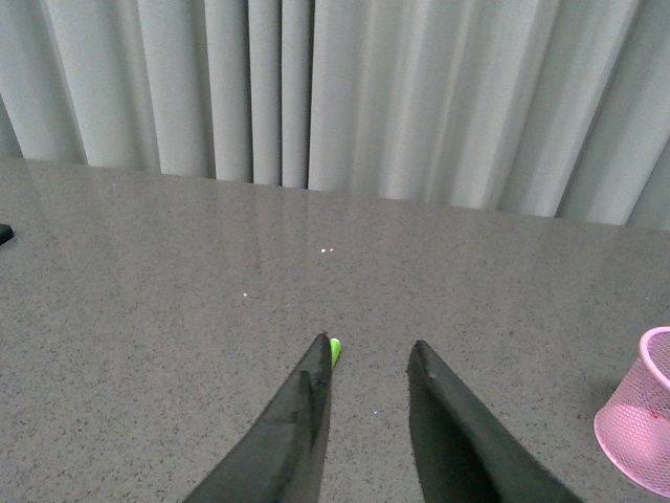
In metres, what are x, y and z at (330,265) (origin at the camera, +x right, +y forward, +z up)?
(-0.006, 0.540, -0.010)

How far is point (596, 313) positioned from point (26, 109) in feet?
3.08

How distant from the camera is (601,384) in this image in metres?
0.39

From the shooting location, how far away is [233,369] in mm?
389

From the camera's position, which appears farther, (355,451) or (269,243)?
(269,243)

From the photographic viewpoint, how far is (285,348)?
0.41m

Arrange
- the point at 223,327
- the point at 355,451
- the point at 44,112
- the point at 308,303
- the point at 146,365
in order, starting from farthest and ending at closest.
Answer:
the point at 44,112 > the point at 308,303 > the point at 223,327 > the point at 146,365 > the point at 355,451

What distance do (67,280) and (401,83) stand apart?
52.8cm

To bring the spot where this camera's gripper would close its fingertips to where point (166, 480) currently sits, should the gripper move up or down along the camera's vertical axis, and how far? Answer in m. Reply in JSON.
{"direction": "down", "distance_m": 0.139}

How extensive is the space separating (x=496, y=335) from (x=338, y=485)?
236 millimetres

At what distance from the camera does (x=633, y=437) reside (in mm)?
317

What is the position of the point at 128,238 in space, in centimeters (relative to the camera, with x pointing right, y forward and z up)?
(-28.4, 57.2, 2.6)

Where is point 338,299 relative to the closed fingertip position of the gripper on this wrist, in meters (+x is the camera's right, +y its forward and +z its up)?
(-0.004, 0.381, -0.027)

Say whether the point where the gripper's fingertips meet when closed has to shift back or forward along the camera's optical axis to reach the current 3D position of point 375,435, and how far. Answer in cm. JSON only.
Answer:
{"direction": "forward", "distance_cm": 23.6}

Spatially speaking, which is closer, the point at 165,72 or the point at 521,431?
the point at 521,431

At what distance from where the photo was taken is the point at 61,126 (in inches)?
29.78

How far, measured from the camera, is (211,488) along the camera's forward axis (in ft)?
0.19

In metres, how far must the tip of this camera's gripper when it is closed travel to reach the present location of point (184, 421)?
0.29

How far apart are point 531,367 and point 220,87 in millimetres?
586

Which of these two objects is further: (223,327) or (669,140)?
(669,140)

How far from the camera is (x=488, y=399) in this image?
37.3 centimetres

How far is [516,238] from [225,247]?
42.3cm

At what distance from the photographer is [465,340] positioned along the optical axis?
17.16 inches

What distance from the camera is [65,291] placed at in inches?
18.60

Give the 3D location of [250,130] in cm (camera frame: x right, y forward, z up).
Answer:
(-14.2, 70.5, 21.5)

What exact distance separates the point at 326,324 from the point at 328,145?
0.35 meters

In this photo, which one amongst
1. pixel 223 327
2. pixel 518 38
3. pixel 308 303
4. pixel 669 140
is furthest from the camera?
pixel 669 140
